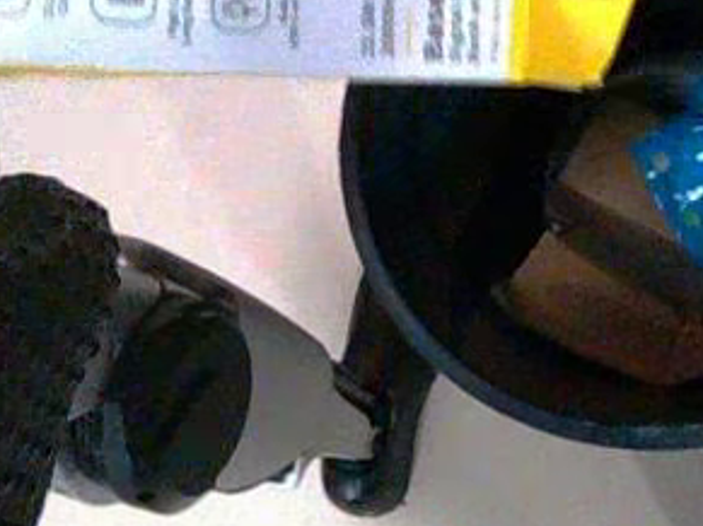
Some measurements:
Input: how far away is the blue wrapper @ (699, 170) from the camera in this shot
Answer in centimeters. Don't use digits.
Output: Fifty-two centimetres
